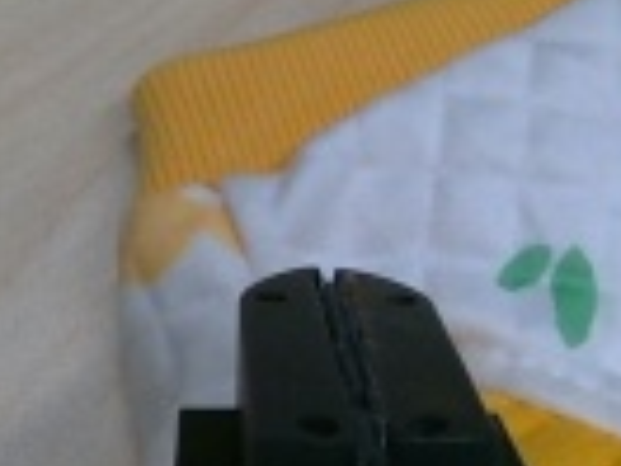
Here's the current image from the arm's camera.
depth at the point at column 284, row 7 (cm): 16.8
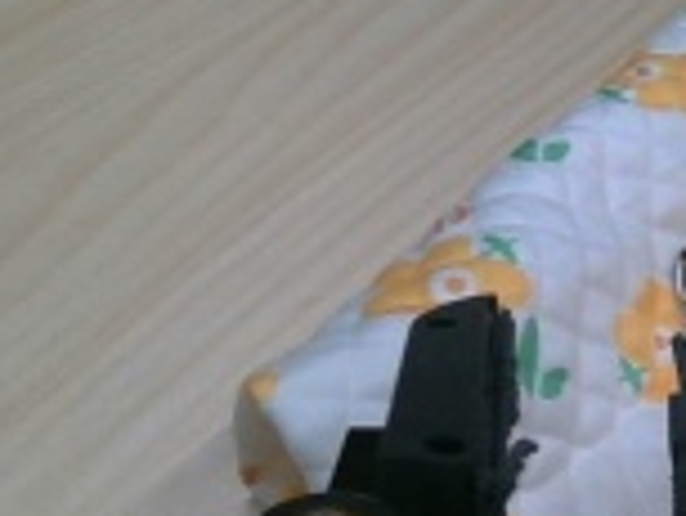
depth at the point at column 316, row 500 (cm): 7.4
